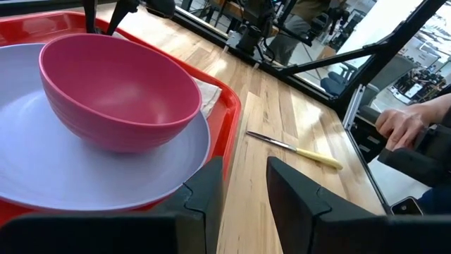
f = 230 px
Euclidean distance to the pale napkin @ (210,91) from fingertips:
0.357 m
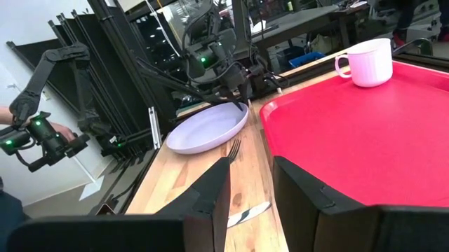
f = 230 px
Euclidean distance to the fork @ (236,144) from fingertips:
0.428 m
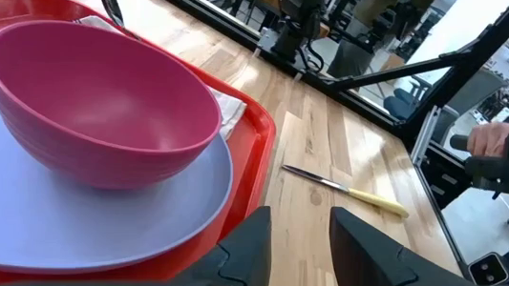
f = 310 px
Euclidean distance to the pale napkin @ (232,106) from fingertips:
0.365 m
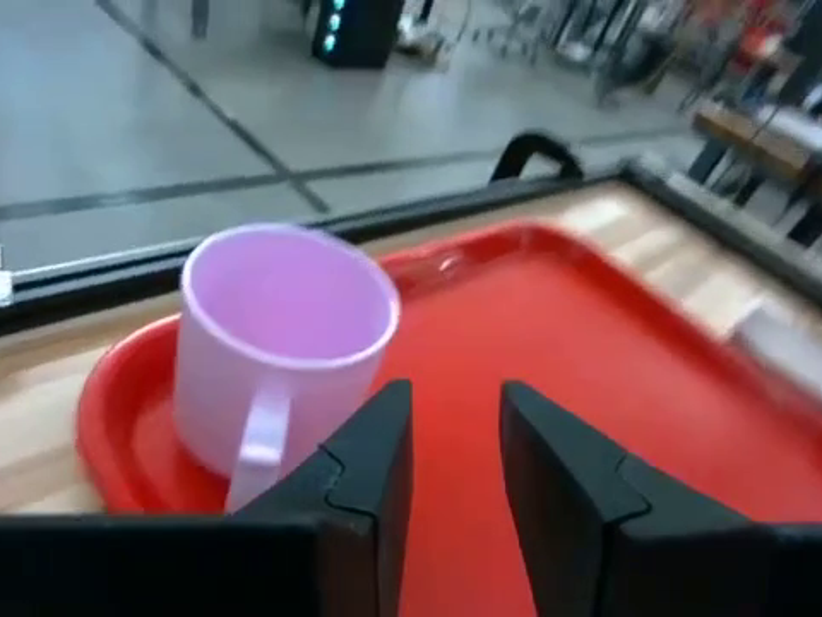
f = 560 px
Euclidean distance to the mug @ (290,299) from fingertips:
0.180 m
